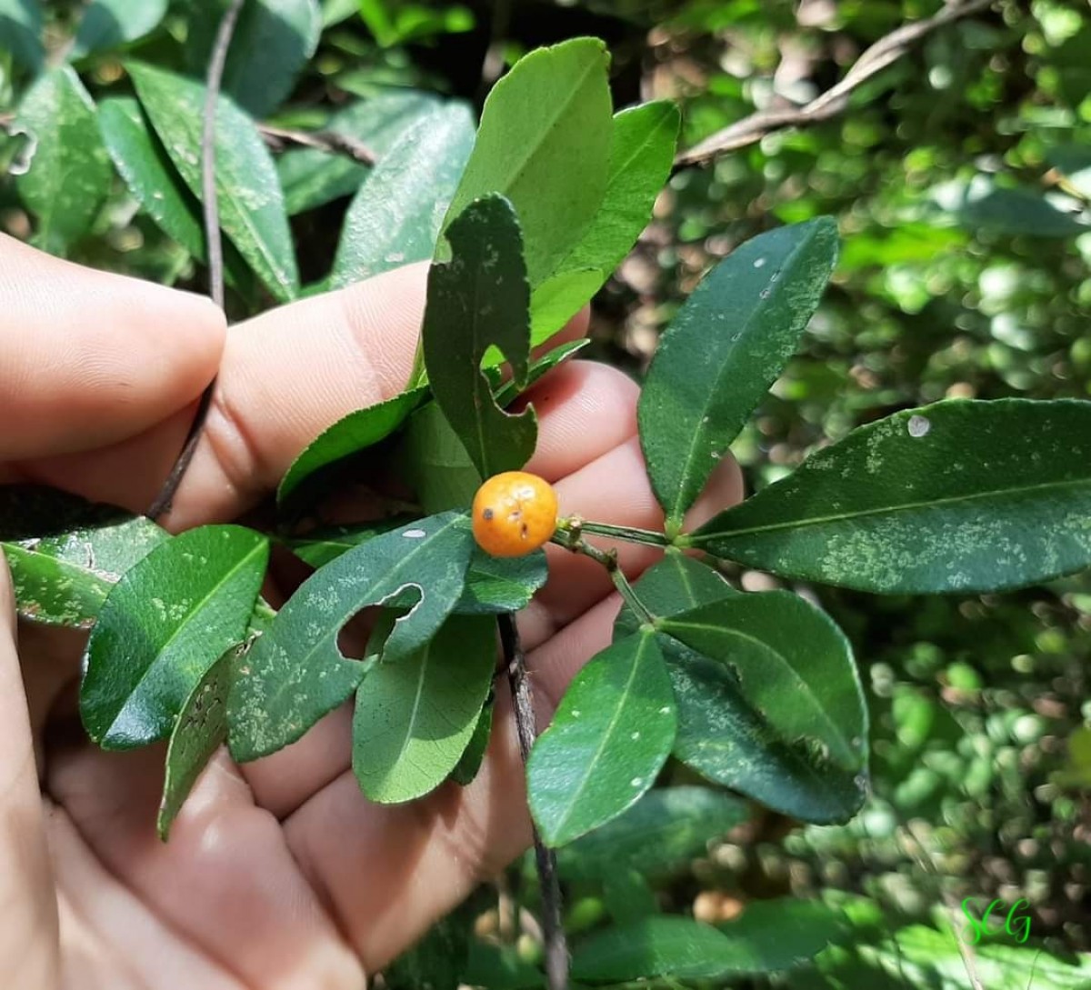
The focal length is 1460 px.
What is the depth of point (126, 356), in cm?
20.6
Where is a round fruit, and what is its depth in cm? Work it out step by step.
Location: (514, 514)
Endpoints: (482, 548), (544, 481)
Apparent size = sqrt((544 - 482)**2 + (548 - 481)**2) = 91 px
Real size ~ 1.1 cm
Distance = focal length * real size / apparent size = 1460 * 1.1 / 91 = 17.6 cm
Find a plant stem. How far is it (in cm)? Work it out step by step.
Location: (616, 532)
Endpoints: (558, 523), (670, 541)
Apparent size = sqrt((670 - 558)**2 + (541 - 523)**2) = 113 px
Real size ~ 1.5 cm
Distance = focal length * real size / apparent size = 1460 * 1.5 / 113 = 19.4 cm
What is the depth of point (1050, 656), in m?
0.274
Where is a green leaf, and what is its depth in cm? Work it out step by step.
Location: (729, 355)
Endpoints: (653, 485), (820, 217)
Apparent size = sqrt((820 - 653)**2 + (485 - 217)**2) = 316 px
Real size ~ 4.2 cm
Distance = focal length * real size / apparent size = 1460 * 4.2 / 316 = 19.4 cm
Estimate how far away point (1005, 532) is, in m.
0.169
